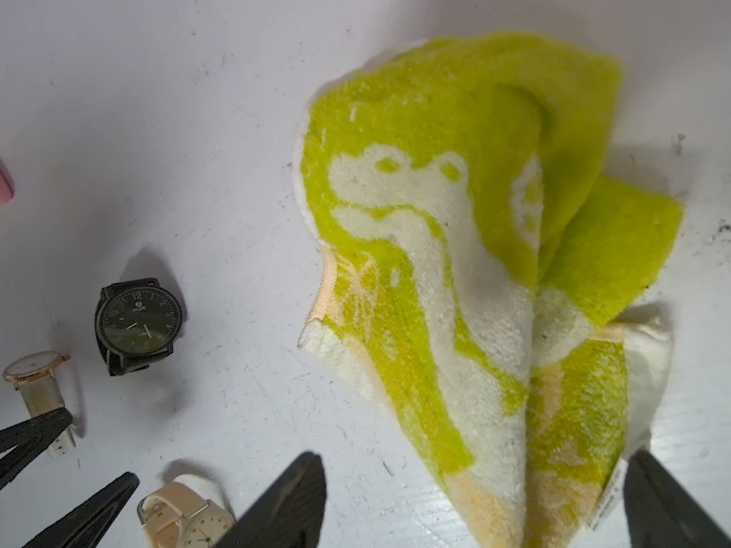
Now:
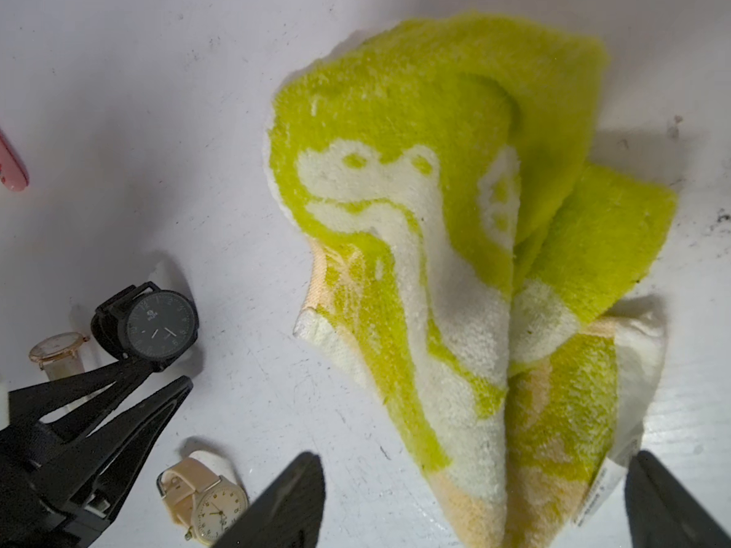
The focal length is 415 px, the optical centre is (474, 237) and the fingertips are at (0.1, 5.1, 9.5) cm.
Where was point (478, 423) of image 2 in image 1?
[503, 420]
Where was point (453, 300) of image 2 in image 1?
[483, 298]
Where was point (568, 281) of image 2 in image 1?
[583, 286]
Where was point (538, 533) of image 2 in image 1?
[555, 537]
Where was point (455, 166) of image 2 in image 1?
[487, 170]
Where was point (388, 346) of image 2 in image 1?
[405, 351]
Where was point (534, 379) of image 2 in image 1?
[546, 385]
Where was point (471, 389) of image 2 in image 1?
[499, 386]
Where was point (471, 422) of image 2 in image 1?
[497, 418]
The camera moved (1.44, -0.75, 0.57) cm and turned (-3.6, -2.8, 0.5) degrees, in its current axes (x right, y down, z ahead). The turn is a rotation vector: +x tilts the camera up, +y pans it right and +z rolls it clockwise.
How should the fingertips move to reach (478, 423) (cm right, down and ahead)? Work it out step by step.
In image 1: (503, 420)
Lens distortion: small
Corrected for the turn = (503, 420) rotated by (3.6, 2.8, -0.5) degrees = (524, 390)
Shift in x = 524 - 478 = 46 px
Pixels from centre = 524 - 474 = 50 px
Depth = (focal length * move right - pixels from centre * move ahead) / shift = (415 * 1.44 - 50 * 0.57) / 46 = (597.6 - 28.5) / 46 = 569.1 / 46 = 12.4 cm
Right of the camera: about 0.1 cm
Down from the camera: about 5.2 cm
Offset = (right, down, depth) - fingertips = (0.1, 5.2, 12.4) - (0.1, 5.1, 9.5) = (0.0, 0.1, 2.9) cm
If I closed now, would that point be between the fingertips? no
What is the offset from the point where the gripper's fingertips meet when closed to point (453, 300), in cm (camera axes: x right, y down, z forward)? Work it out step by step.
In image 1: (483, 298)
Lens distortion: small
Corrected for the turn = (483, 298) rotated by (3.6, 2.8, -0.5) degrees = (504, 272)
Shift in x = 504 - 453 = 51 px
Pixels from centre = 504 - 474 = 30 px
Depth = (focal length * move right - pixels from centre * move ahead) / shift = (415 * 1.44 - 30 * 0.57) / 51 = (597.6 - 17.1) / 51 = 580.5 / 51 = 11.4 cm
Right of the camera = (x - centre x) * depth / focal length = (453 - 474) * 11.4 / 415 = -0.6 cm
Down from the camera = (y - centre y) * depth / focal length = (300 - 237) * 11.4 / 415 = 1.7 cm
Offset = (right, down, depth) - fingertips = (-0.6, 1.7, 11.4) - (0.1, 5.1, 9.5) = (-0.7, -3.4, 1.9) cm
If I closed now, would that point be between the fingertips? no
